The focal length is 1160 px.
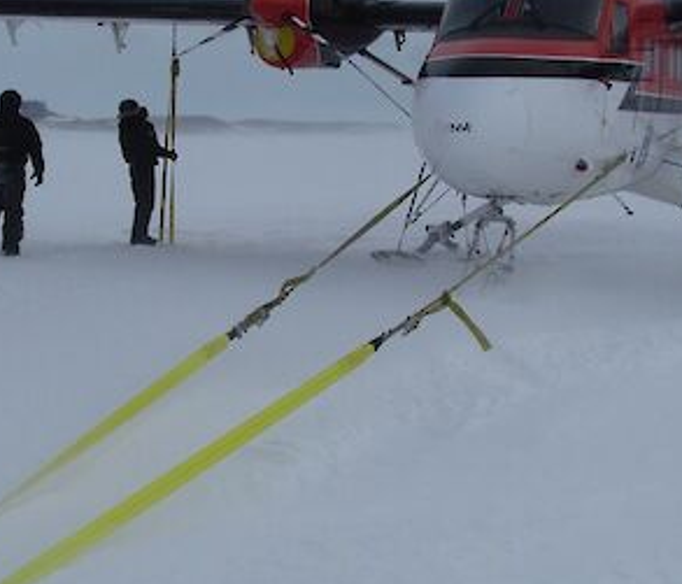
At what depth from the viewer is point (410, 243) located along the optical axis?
16.2m

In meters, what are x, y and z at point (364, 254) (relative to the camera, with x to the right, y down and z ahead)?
(0.27, -0.44, 13.63)

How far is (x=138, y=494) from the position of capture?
434cm

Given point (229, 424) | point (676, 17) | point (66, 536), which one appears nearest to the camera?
point (66, 536)

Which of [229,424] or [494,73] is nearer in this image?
[229,424]

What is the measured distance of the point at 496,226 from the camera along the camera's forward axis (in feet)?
56.4

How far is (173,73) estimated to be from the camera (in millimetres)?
14051

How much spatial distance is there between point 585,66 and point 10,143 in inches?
240

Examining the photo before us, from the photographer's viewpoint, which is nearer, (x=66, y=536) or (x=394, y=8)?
(x=66, y=536)

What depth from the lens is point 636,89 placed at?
11122mm

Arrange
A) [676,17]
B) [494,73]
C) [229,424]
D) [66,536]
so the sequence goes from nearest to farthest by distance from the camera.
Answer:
[66,536], [229,424], [494,73], [676,17]

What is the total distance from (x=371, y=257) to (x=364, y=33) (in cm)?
279

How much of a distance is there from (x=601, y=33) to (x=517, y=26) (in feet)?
2.69

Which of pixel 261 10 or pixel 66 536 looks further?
pixel 261 10

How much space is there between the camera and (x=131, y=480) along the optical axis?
4.97m

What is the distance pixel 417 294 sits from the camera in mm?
10158

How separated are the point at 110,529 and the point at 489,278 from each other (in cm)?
691

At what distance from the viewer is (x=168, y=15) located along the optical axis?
1395 cm

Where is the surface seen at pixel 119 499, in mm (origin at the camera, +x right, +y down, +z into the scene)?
(-900, 844, 4734)

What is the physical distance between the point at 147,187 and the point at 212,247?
1.09 metres

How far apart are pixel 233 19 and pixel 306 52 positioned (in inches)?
48.1

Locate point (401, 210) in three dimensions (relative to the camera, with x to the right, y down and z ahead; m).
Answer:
(1.21, -1.64, 23.54)

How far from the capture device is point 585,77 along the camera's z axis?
10244 millimetres
